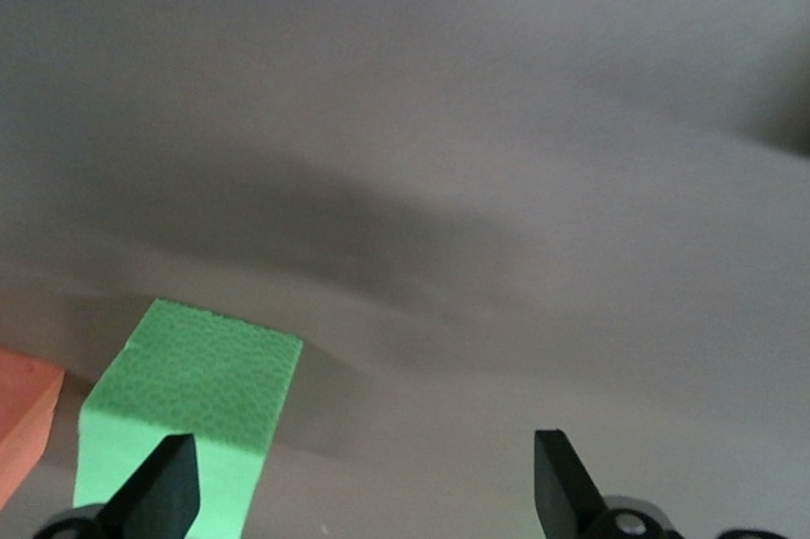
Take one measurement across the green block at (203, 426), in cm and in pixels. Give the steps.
True size ≈ 5.8 cm
Edges: (92, 391), (268, 447)
Size in the image = sqrt((268 - 92)^2 + (447 - 391)^2) = 185 px
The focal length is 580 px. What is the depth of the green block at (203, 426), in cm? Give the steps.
Depth = focal length * true size / size in the image = 580 * 5.8 / 185 = 18.2 cm
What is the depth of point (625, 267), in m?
0.205
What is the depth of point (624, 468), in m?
0.267
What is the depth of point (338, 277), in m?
0.216
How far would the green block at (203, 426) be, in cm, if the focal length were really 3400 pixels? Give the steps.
Depth = focal length * true size / size in the image = 3400 * 5.8 / 185 = 106.6 cm
